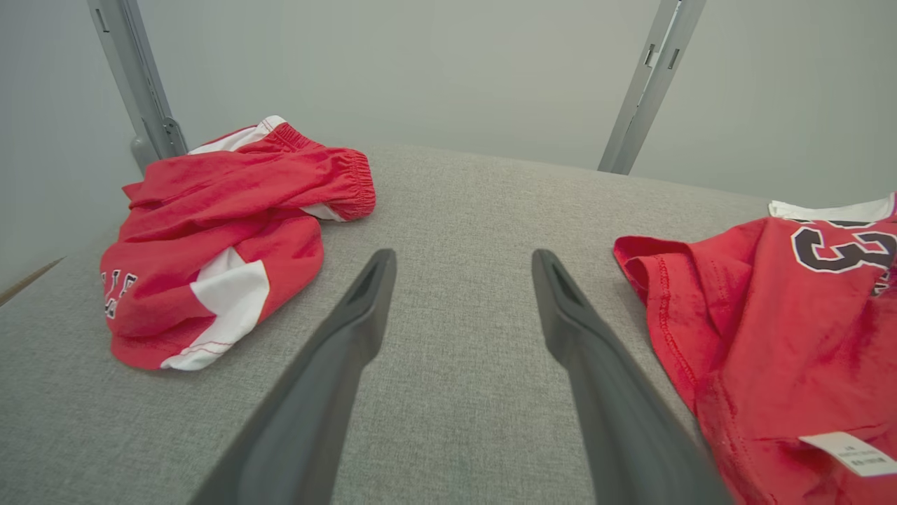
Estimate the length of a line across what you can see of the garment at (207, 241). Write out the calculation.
Real span ≈ 17.6 cm
Edges: (108, 323), (324, 146)
Span in pixels = √((324 − 108)² + (323 − 146)²) = 279 px
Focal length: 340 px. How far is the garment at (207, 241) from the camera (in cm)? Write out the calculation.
Depth = focal length × real span / span in pixels = 340 × 17.6 / 279 = 21.4 cm
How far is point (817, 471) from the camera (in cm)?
15.1
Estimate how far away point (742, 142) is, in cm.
69.2
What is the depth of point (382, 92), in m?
0.68
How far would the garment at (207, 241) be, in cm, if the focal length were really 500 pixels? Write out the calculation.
Depth = focal length × real span / span in pixels = 500 × 17.6 / 279 = 31.5 cm
